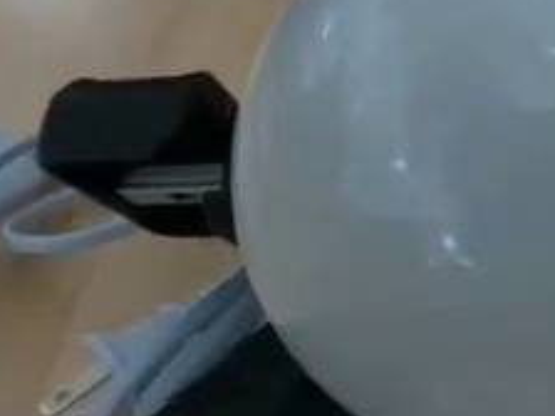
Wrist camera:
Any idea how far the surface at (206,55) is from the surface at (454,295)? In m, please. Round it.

0.28 meters

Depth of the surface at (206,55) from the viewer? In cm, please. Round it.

34 centimeters

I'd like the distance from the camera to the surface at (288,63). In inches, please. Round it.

3 inches

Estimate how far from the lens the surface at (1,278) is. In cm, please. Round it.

27 centimeters

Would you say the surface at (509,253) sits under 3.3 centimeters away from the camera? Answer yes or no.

no

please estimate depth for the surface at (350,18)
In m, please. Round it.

0.07 meters

